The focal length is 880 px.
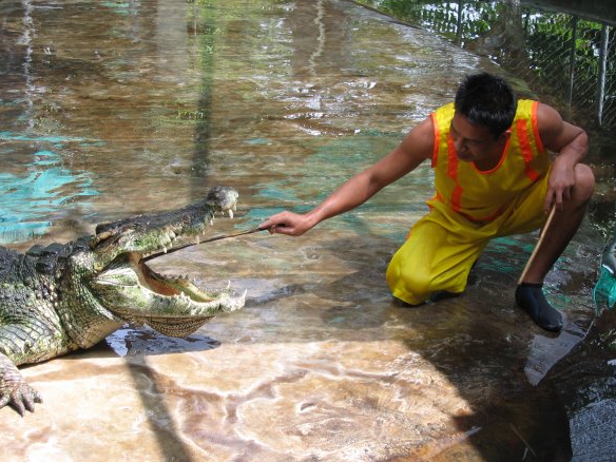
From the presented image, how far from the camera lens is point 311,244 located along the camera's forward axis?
4.49m

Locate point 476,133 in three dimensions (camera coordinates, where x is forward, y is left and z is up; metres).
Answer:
(3.42, -0.66, 0.38)

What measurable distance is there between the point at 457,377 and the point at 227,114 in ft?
13.5

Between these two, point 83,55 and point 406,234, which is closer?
point 406,234

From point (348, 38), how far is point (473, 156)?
7.03 m

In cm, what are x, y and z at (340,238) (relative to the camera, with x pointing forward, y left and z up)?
(456, -17, -4)

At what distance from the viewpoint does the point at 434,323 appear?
3.68 m

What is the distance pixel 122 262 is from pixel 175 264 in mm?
747

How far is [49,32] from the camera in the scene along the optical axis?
33.4 ft

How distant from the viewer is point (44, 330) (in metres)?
3.36

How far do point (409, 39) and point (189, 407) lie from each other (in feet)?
26.0

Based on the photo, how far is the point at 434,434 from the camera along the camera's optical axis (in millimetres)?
2891

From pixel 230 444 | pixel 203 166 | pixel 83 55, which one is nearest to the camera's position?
pixel 230 444

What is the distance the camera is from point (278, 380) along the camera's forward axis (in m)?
3.17

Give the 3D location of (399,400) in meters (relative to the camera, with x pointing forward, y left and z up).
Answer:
(3.07, -0.32, -0.59)

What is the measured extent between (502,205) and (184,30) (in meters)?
7.41

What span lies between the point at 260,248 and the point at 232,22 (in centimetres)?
737

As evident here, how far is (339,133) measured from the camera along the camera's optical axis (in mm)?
6452

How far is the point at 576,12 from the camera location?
1165 centimetres

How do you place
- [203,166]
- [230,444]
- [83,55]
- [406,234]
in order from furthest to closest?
[83,55] > [203,166] > [406,234] > [230,444]

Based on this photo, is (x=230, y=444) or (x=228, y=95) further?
(x=228, y=95)

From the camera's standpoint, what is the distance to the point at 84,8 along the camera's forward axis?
1191 cm

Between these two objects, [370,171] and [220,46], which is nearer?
[370,171]
